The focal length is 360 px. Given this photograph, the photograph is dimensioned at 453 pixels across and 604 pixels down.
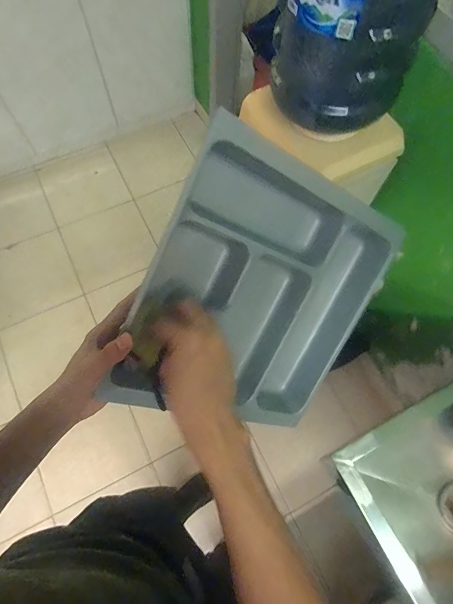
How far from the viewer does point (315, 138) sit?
827mm

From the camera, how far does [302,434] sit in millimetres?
1468

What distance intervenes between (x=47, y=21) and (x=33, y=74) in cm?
23.7

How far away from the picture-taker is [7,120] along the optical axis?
5.669ft

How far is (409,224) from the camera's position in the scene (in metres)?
1.006

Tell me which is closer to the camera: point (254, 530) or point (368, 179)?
point (254, 530)

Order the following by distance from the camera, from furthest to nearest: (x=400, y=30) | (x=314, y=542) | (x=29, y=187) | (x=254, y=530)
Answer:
(x=29, y=187) > (x=314, y=542) > (x=400, y=30) > (x=254, y=530)

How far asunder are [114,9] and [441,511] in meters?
2.112

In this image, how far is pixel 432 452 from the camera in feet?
2.963

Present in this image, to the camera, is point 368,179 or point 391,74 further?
point 368,179

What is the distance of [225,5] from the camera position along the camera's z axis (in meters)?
1.535

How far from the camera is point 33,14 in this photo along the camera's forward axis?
141.3 centimetres

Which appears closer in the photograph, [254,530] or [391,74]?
[254,530]

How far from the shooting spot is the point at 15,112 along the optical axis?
1713 mm

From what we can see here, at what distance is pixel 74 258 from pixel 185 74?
3.687ft

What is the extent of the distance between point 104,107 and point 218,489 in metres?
2.077

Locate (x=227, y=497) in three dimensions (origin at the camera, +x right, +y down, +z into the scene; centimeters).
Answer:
(0.1, 17.6, 32.5)

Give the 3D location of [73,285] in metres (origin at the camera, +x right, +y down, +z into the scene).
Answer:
(-0.742, -0.078, 1.746)

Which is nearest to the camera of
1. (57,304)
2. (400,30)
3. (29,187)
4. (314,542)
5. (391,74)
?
(400,30)

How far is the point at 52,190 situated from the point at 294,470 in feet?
6.081

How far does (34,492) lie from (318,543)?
1.113 metres

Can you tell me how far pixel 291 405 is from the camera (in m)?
0.554

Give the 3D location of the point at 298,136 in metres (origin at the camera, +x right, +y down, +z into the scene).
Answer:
(0.173, -0.396, 0.859)
